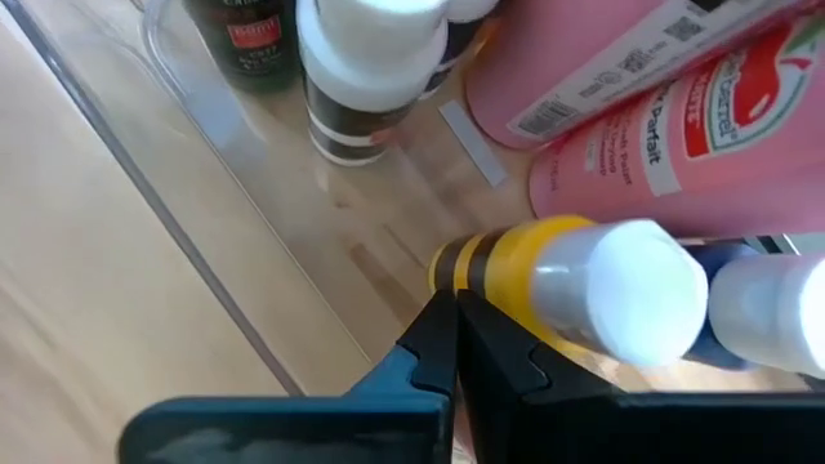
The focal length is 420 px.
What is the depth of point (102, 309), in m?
0.144
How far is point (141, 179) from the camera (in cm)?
15.0
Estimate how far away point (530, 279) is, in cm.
9.5
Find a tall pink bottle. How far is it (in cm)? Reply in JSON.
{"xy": [700, 160], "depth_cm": 9.7}
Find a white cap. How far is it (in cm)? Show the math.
Location: (620, 281)
Endpoints: (597, 348), (650, 220)
Size in the image = sqrt((650 - 597)^2 + (348 - 220)^2) = 139 px
Physical size ≈ 2.7 cm
Depth = focal length * physical size / size in the image = 420 * 2.7 / 139 = 8.2 cm
